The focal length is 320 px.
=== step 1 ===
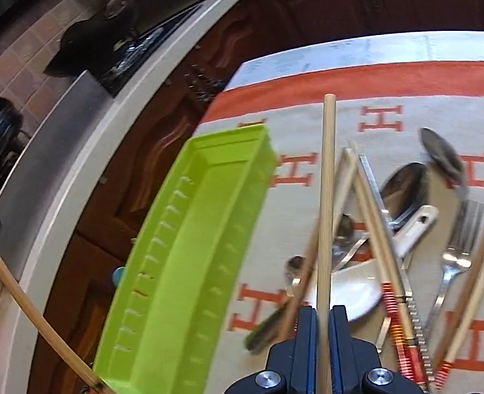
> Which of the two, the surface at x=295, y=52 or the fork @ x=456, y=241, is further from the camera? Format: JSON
{"value": "surface at x=295, y=52"}
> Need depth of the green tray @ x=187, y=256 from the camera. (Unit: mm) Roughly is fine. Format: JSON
{"value_mm": 335}
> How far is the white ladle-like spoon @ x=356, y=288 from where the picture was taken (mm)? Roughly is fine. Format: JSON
{"value_mm": 209}
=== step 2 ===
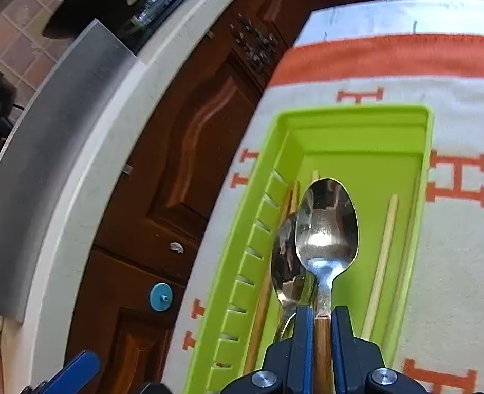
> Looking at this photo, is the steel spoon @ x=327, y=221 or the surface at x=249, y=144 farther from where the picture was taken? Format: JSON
{"value": "surface at x=249, y=144"}
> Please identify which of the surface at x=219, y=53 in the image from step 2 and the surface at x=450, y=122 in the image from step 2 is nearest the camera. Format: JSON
{"value": "surface at x=450, y=122 in the image from step 2"}
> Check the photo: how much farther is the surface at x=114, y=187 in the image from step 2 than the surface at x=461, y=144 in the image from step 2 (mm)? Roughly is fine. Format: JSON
{"value_mm": 147}
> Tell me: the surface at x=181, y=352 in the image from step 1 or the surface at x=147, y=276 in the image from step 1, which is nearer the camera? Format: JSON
{"value": "surface at x=181, y=352 in the image from step 1"}
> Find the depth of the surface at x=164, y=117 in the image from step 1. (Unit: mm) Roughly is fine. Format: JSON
{"value_mm": 603}
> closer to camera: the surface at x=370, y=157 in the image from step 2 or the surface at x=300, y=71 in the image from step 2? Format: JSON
{"value": "surface at x=370, y=157 in the image from step 2"}
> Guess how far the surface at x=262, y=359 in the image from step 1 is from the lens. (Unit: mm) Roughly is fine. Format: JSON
{"value_mm": 226}
